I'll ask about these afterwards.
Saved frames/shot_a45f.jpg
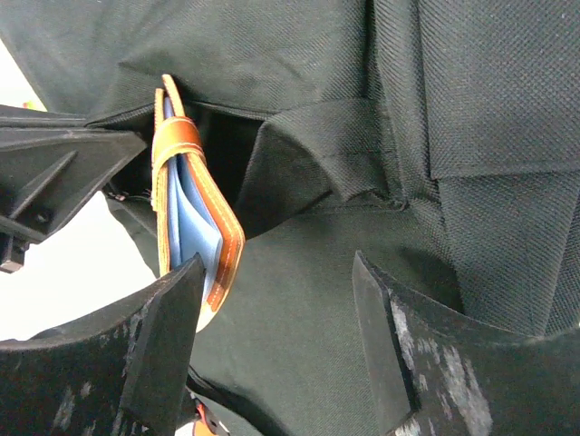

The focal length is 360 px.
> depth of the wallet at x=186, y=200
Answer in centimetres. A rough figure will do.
15 centimeters
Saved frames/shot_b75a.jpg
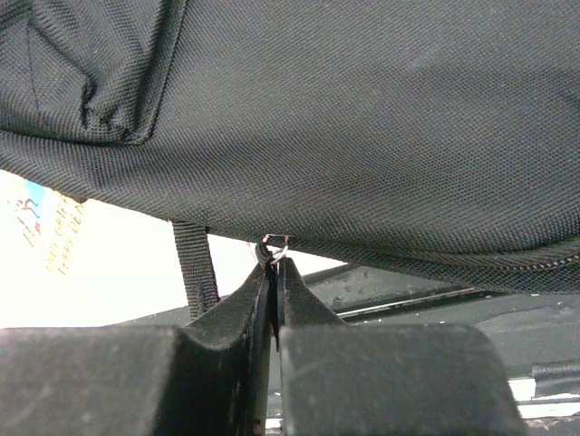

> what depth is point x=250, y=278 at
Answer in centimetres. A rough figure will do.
12 centimeters
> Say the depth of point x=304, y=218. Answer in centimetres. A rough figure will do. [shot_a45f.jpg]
19 centimeters
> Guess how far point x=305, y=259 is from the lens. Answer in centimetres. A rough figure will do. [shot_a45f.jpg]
20 centimeters
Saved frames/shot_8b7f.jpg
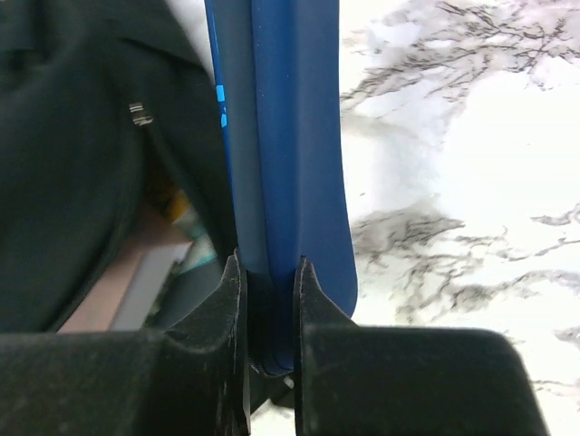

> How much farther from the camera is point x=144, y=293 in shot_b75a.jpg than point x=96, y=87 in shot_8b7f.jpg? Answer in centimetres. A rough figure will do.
7 centimeters
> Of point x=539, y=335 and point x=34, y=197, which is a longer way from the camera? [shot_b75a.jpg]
Point x=34, y=197
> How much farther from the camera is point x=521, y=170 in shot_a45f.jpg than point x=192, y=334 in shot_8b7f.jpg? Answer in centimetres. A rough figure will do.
2 centimeters
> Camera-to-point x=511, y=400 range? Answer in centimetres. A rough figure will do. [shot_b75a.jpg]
3 centimeters
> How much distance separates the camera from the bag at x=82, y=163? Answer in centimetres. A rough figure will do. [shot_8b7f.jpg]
20 centimeters
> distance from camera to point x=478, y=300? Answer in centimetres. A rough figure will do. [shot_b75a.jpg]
19 centimeters
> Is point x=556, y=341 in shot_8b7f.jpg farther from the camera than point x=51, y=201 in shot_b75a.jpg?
No
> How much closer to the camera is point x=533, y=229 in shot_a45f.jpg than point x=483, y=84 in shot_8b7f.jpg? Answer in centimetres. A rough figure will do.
14 centimeters
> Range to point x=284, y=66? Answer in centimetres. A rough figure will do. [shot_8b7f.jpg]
11 centimeters
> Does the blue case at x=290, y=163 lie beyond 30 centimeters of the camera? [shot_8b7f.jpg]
No
